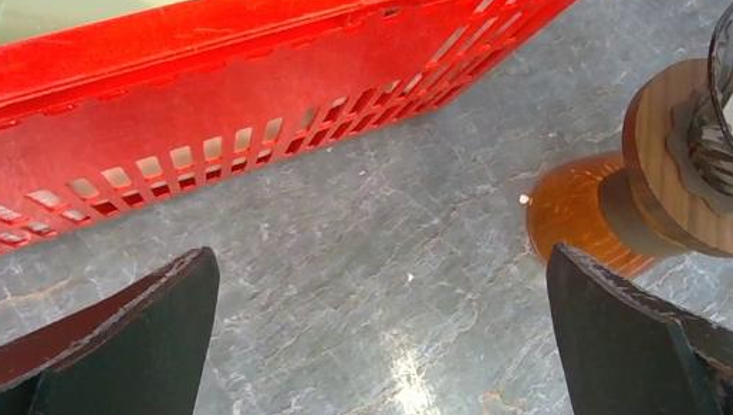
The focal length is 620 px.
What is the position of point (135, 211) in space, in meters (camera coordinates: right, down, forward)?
(-0.135, 0.002, 0.365)

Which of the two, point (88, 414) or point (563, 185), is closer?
point (88, 414)

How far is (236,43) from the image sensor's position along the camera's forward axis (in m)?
0.15

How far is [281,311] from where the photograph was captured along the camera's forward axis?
0.37 meters

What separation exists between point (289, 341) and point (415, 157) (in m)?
0.14

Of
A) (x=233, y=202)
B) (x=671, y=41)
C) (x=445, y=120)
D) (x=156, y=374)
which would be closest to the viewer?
(x=156, y=374)

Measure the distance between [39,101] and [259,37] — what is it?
0.05 meters

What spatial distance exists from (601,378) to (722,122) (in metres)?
0.16

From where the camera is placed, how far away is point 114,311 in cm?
10.3

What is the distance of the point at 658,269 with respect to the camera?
1.386 feet

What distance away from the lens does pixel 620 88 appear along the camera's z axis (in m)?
0.46

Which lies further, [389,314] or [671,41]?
[671,41]

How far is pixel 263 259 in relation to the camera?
14.69 inches

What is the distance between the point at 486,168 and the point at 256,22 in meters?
0.28

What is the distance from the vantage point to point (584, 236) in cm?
35.8

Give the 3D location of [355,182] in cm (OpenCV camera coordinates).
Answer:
(-0.6, -1.6, 39.6)

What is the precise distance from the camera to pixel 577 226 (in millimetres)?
363

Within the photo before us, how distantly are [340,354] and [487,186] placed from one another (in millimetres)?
148

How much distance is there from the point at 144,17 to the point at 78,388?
0.316 ft

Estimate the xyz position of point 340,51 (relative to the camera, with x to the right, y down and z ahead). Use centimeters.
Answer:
(-1.0, -5.8, 22.8)

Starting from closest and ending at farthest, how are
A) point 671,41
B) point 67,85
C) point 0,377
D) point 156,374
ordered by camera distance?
point 0,377
point 156,374
point 67,85
point 671,41

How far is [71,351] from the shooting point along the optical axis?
0.09 metres

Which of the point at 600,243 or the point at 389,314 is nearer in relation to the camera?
the point at 600,243
